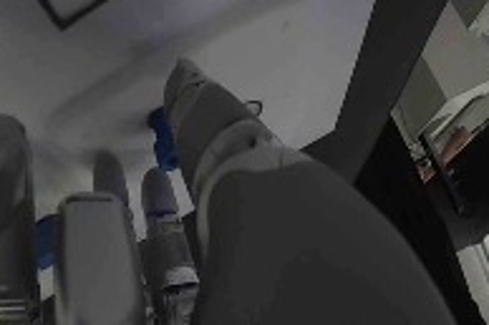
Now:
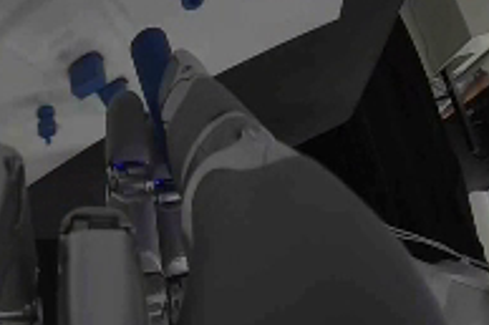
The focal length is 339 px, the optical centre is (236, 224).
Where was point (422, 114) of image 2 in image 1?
[404, 184]
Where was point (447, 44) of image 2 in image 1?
[424, 112]
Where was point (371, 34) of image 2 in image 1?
[363, 136]
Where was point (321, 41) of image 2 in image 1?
[313, 154]
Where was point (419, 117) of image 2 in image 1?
[402, 187]
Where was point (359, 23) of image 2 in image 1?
[353, 129]
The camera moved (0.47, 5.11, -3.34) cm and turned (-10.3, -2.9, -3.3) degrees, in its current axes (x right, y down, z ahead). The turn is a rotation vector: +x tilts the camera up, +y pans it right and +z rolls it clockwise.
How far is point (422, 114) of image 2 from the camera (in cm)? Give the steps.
Same point in image 1: (404, 184)
Lens distortion: too large to triangulate
Depth by eye ~ 135.1 cm
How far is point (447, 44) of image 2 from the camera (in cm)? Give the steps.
Same point in image 1: (424, 112)
Lens distortion: too large to triangulate
Depth by eye ~ 127.3 cm
